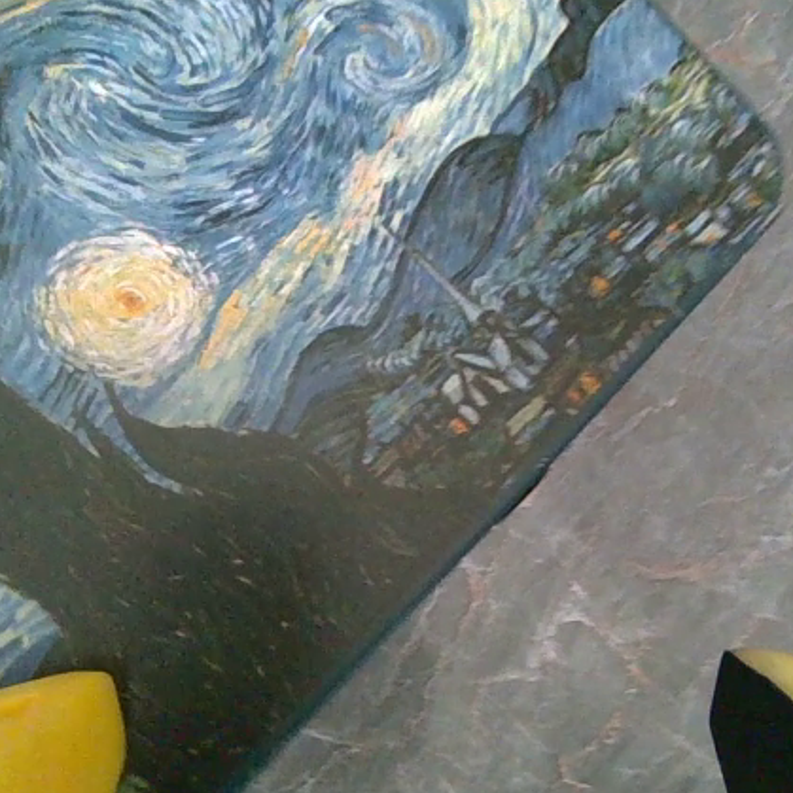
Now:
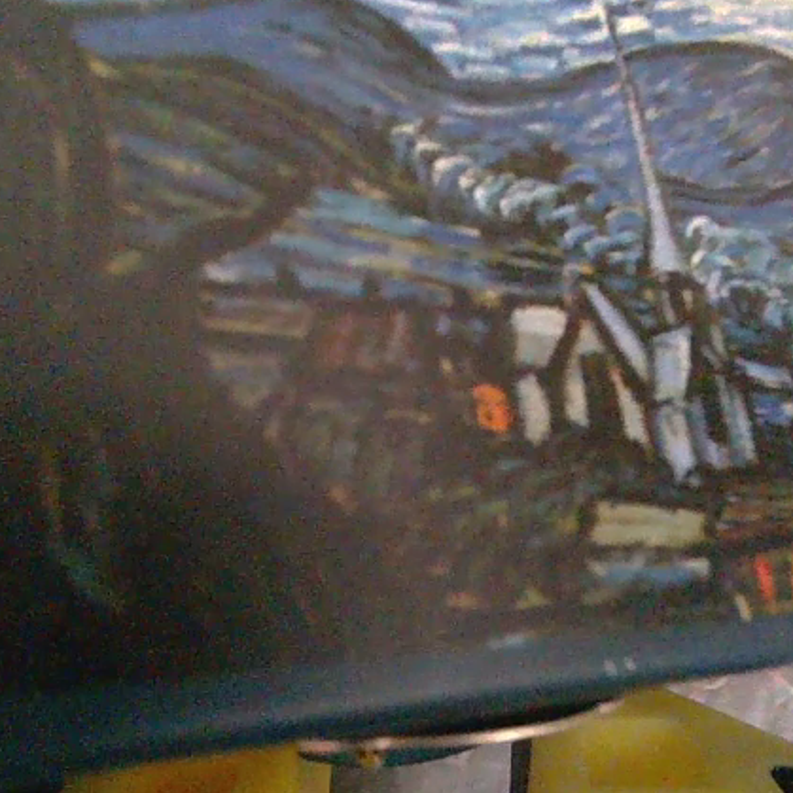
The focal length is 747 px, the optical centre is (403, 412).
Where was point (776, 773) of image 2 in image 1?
on the gripper
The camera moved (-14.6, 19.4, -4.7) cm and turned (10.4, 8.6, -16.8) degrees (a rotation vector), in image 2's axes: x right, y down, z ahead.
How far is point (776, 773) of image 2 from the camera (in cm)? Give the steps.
Match in image 1: it moves with the camera, so can't triangulate
Estimated depth ~ 6.2 cm
